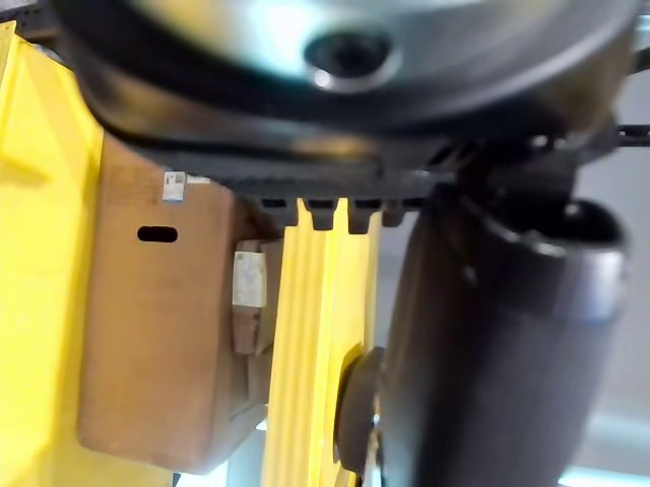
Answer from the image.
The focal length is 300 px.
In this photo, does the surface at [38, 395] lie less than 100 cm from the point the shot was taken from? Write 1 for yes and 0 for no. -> 1
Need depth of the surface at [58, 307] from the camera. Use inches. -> About 22.3 in.
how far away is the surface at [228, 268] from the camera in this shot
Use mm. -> About 526 mm.
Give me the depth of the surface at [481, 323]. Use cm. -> About 4.7 cm.
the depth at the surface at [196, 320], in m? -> About 0.543 m.
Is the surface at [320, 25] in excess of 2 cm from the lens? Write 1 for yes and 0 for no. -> 1
